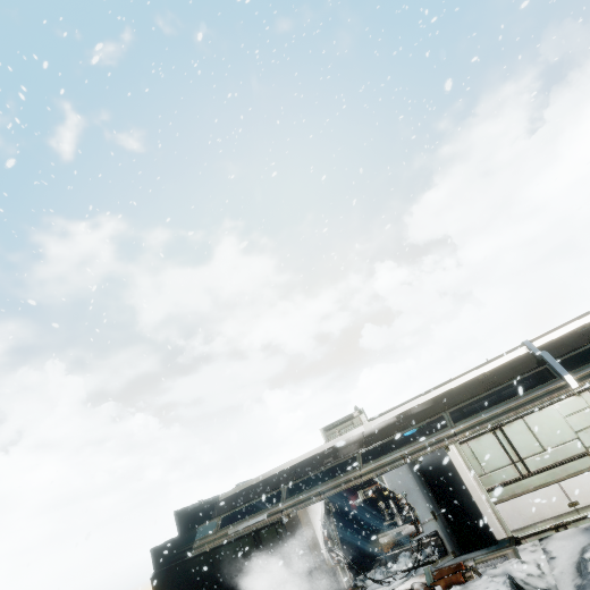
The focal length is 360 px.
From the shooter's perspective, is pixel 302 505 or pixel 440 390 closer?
pixel 302 505

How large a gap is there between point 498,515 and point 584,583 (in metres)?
2.99

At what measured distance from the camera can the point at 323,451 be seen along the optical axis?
16.4 meters

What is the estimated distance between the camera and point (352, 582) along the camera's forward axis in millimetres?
12497

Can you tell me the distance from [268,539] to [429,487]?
6403 mm

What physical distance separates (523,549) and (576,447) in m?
3.12

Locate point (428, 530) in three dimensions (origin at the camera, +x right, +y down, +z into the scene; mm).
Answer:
(3990, 7133, 11156)

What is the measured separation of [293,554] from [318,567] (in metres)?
1.23

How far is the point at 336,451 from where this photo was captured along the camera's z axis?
52.0 feet

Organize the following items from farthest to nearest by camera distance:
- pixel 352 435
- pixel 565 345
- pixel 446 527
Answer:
pixel 352 435 → pixel 565 345 → pixel 446 527

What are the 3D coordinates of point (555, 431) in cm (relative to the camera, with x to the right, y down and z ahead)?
(737, 392, 1065)

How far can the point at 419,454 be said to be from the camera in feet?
40.6

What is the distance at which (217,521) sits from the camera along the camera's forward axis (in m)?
16.0

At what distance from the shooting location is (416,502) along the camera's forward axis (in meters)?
11.5

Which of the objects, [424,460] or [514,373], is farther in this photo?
[514,373]

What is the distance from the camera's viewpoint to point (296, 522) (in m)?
13.6

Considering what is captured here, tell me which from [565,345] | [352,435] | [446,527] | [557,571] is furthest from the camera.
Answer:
[352,435]

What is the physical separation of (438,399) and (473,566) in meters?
5.86

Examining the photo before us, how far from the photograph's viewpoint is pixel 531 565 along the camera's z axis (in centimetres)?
926

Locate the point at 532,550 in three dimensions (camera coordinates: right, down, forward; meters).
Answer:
(6.26, 6.80, 9.90)

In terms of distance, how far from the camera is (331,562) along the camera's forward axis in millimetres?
12189

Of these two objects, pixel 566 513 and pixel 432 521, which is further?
pixel 432 521

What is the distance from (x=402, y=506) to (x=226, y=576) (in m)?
8.79
